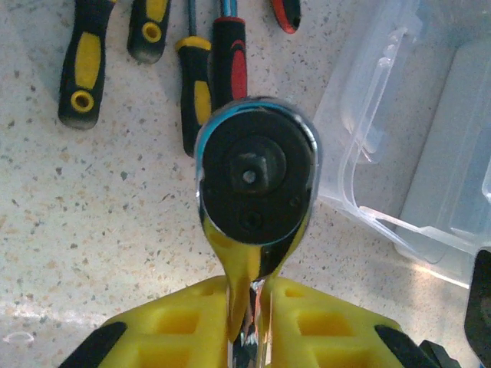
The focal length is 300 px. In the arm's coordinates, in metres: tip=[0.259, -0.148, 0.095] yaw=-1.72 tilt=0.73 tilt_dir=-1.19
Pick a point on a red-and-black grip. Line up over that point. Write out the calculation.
Red-and-black grip: pixel (229, 74)
Going straight down, the gripper lands at: (154, 231)
Gap right in the image ~ 0.036 m
Gap up in the image ~ 0.082 m
Image right, in the arm's axes = (cos(yaw), sin(yaw)) = (cos(-1.72), sin(-1.72)) = (-0.149, -0.989)
Image up, in the arm's axes = (-sin(yaw), cos(yaw)) = (0.989, -0.149)
Move = gap right * image right + gap up * image up = 0.036 * (-0.149, -0.989) + 0.082 * (0.989, -0.149) = (0.076, -0.048) m
New position = tip + move = (0.259, -0.148) + (0.076, -0.048) = (0.335, -0.196) m
Distance to move = sqrt(0.076**2 + (-0.048)**2) = 0.090 m
Lined up before the move (within 0.02 m)? 0.090 >= 0.02, so no
